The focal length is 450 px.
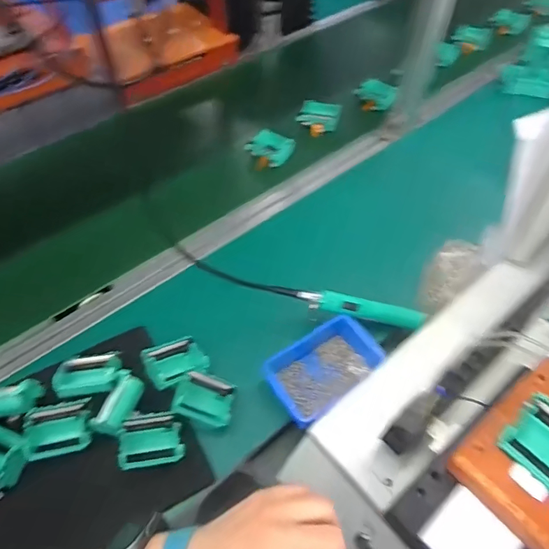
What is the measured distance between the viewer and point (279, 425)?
1.935 ft

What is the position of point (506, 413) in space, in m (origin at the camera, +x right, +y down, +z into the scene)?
(0.201, 0.121, 0.392)

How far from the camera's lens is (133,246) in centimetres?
106.1

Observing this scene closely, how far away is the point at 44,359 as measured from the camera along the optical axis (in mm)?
650

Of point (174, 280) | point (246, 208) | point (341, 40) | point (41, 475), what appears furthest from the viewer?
point (341, 40)

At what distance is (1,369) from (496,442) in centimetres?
62.8

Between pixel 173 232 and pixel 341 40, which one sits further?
pixel 341 40

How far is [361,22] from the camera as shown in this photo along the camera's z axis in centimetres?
132.4

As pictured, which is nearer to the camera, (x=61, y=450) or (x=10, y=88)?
(x=61, y=450)

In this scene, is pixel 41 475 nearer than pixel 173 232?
Yes

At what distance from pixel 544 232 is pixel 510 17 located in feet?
3.28

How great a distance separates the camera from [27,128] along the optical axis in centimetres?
93.5

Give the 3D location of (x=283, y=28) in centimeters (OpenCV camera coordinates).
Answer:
(2.4, -63.3, 115.7)

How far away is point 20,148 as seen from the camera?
0.94 meters

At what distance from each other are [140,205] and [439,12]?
0.72 metres

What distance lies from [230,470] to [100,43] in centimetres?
90.6

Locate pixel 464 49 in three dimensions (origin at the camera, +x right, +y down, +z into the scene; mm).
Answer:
(526, -623, 1248)

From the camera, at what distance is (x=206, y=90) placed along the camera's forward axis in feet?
3.48

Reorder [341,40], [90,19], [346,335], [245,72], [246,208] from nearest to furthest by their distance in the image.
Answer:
[346,335] → [246,208] → [90,19] → [245,72] → [341,40]

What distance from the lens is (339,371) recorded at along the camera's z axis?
2.049ft

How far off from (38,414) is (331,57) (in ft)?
4.11

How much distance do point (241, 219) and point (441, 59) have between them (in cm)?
72.3

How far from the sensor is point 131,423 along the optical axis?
1.762 ft
